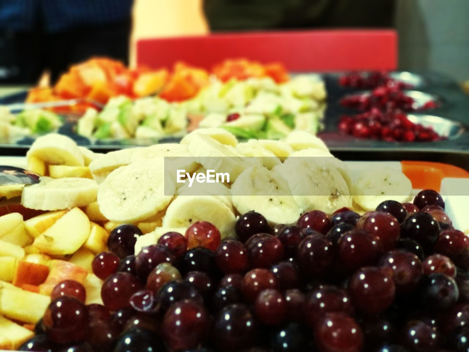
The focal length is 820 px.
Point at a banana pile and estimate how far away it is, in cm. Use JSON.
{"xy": [216, 204], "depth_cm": 37.4}
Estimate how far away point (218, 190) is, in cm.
38.5
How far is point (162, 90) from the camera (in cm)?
70.6
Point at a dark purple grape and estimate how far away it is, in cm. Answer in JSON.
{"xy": [65, 320], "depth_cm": 31.2}
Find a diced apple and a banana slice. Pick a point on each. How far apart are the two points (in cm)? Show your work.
Diced apple: at (65, 234), depth: about 37.5 cm
Banana slice: at (135, 192), depth: about 39.2 cm
Difference across the image: about 3.5 cm
Depth difference = 39.2 - 37.5 = 1.7 cm
Straight-line distance = sqrt(difference across the image^2 + depth difference^2) = sqrt(3.5^2 + 1.7^2) = 3.9 cm
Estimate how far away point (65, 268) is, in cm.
35.8
